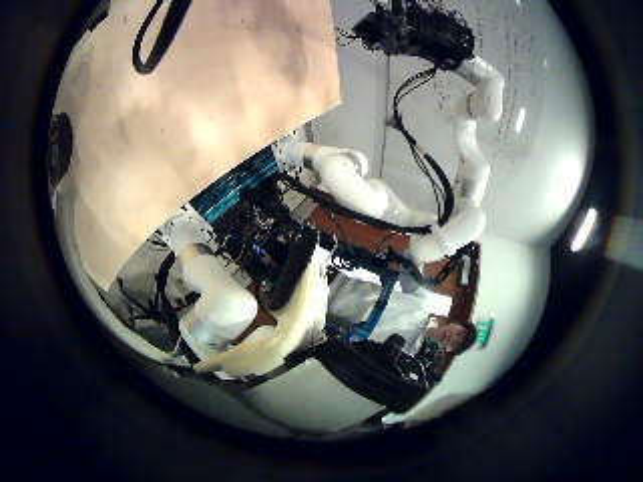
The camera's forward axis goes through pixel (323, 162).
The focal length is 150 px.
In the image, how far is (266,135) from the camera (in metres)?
0.453

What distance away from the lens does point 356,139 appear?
1.371 m

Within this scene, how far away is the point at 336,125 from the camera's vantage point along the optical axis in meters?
1.403

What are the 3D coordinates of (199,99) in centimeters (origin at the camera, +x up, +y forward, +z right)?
(14.3, 26.4, -27.8)

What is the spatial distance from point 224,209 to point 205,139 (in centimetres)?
25.2

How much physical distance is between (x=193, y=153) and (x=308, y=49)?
0.519m

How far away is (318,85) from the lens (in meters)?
0.597

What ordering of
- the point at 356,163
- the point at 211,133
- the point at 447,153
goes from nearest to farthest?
the point at 211,133
the point at 356,163
the point at 447,153

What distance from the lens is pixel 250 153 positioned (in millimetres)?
420

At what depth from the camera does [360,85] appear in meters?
1.075

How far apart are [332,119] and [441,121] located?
2.977 ft

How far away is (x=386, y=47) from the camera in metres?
0.233

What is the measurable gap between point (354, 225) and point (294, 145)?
1.372m

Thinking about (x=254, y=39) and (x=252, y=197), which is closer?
(x=254, y=39)

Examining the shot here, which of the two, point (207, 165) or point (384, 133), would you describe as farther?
point (384, 133)

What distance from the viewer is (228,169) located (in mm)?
370

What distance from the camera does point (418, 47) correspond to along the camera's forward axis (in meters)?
0.243

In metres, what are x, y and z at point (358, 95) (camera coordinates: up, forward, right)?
(0.535, 1.131, 0.277)

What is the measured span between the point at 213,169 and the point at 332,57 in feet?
2.196

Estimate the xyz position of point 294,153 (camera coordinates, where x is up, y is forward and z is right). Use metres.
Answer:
(0.032, 0.532, -0.104)

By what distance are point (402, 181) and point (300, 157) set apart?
116.3 centimetres

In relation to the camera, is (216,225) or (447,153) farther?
(447,153)

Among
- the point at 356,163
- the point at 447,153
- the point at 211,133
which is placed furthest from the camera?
the point at 447,153
